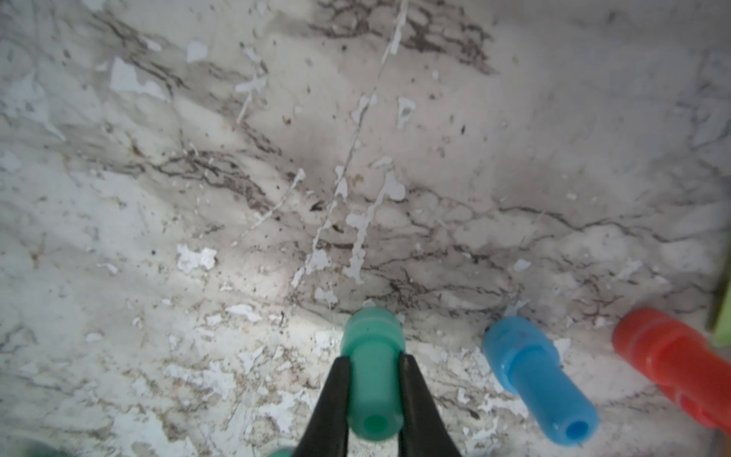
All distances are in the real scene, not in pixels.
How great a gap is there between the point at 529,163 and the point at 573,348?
87 mm

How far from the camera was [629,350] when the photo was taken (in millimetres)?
112

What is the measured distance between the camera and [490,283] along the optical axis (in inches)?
4.29

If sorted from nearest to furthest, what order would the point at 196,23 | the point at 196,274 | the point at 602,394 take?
the point at 196,23, the point at 196,274, the point at 602,394

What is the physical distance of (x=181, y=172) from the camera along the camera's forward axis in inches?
3.61

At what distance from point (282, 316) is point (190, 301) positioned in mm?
37

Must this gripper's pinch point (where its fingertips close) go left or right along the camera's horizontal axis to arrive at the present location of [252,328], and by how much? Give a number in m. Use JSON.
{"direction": "left", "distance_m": 0.050}

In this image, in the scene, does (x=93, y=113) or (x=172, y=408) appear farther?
(x=172, y=408)

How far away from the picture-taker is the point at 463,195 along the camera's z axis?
0.10m

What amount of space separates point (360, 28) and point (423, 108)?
0.03 metres

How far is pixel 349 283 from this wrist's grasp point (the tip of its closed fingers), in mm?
32

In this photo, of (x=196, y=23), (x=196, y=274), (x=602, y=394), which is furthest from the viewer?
(x=602, y=394)

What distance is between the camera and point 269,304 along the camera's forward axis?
10.7 cm

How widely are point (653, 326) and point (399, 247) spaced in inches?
4.41

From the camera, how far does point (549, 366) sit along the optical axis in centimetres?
9.3

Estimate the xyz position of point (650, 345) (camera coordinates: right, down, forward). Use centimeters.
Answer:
(11.7, 4.6, 10.5)

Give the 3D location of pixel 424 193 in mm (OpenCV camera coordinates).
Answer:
(22, -12, 97)

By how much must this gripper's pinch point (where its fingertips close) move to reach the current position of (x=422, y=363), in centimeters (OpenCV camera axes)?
(2.5, 0.8, 2.3)

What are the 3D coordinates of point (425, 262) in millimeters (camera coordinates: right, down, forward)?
(24, 13, 105)

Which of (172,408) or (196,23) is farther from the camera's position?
(172,408)

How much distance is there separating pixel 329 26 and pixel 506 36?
5.8 cm

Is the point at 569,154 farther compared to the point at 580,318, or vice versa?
the point at 580,318

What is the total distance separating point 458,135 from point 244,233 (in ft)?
0.29

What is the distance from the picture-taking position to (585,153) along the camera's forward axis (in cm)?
9.6

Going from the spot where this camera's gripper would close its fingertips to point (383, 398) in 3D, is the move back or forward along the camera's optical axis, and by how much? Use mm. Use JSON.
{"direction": "back", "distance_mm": 21}

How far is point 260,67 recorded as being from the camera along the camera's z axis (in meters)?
0.08

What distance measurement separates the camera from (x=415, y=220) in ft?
0.33
